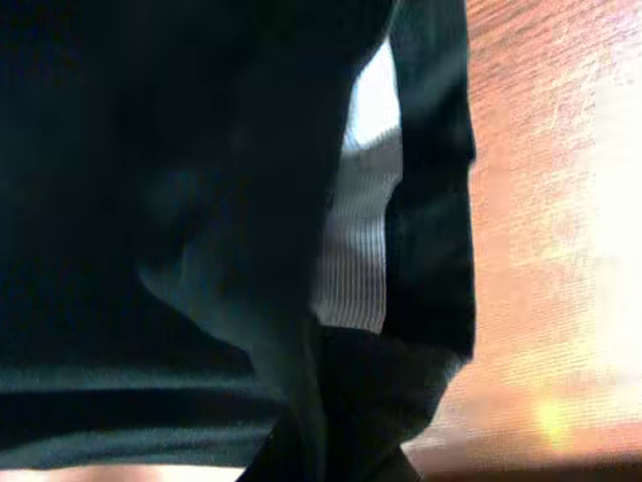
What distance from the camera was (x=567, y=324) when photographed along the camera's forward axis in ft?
0.550

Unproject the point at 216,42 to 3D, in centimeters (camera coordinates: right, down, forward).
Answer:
(-3.4, -6.4, 13.9)

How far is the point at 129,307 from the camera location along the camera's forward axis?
198 mm

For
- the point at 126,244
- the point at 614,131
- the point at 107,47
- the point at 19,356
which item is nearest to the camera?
the point at 614,131

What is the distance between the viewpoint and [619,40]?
0.115 m

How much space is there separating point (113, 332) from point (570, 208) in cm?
19.7

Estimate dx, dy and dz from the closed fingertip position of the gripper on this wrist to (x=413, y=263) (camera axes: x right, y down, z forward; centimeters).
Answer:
(3.3, -2.6, 7.1)

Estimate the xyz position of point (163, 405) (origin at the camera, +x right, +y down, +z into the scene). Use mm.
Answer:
(-77, 80, 214)

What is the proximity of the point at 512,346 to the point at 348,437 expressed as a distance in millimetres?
138

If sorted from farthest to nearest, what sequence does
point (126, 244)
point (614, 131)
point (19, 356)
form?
point (19, 356), point (126, 244), point (614, 131)

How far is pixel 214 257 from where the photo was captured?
175 millimetres

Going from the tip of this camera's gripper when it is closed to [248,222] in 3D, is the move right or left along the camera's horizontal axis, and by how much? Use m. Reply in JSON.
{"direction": "left", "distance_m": 0.031}

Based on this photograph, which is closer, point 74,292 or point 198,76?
point 198,76

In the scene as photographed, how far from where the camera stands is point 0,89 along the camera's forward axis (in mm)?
165

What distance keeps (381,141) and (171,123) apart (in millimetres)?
76

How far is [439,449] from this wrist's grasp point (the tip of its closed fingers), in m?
0.168

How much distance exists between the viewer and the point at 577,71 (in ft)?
0.400

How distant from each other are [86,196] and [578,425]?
0.780ft

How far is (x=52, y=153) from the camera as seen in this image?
0.566 feet

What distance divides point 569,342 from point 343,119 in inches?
4.98

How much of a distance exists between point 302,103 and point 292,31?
22 mm

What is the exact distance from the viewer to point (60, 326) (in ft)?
0.675

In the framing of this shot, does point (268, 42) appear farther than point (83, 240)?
No

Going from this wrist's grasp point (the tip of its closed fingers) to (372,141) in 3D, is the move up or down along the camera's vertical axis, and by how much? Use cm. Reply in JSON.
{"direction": "up", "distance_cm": 6.8}

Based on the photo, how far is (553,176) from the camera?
0.139m

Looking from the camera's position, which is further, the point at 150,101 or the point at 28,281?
the point at 28,281

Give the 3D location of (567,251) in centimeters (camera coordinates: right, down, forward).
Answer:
(8.8, 0.4, 15.1)
